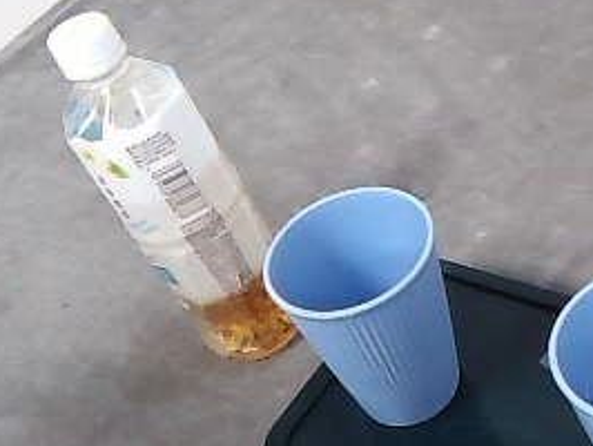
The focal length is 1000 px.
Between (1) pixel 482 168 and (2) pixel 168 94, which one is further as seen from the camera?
(1) pixel 482 168

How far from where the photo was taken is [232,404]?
57.5 cm

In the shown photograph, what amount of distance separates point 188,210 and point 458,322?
15.7 cm

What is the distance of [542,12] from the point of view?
74.3 cm

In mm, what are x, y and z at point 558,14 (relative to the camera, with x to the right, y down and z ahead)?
(192, -155, 734)

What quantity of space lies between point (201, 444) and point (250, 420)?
0.030 metres

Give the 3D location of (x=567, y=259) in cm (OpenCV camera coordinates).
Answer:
(15.4, 2.0, 56.0)

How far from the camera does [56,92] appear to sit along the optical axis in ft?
2.976

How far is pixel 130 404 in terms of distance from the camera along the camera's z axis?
0.606 metres

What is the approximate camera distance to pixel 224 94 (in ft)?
2.665

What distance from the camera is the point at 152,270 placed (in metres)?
0.687

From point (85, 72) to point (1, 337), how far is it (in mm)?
270

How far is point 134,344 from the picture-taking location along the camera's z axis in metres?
0.642

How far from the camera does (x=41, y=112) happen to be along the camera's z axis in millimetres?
891

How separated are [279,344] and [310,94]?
0.812 feet

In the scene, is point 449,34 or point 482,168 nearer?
point 482,168

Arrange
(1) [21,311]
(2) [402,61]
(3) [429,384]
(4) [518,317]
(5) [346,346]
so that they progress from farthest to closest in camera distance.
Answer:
1. (2) [402,61]
2. (1) [21,311]
3. (4) [518,317]
4. (3) [429,384]
5. (5) [346,346]

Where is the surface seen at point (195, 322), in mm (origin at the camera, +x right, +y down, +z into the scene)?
(-56, 56, 583)

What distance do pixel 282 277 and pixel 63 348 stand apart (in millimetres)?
235

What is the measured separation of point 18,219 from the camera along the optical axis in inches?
31.00

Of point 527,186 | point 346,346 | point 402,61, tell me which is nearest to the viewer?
point 346,346

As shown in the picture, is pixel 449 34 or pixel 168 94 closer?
pixel 168 94

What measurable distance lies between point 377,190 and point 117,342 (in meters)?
0.240
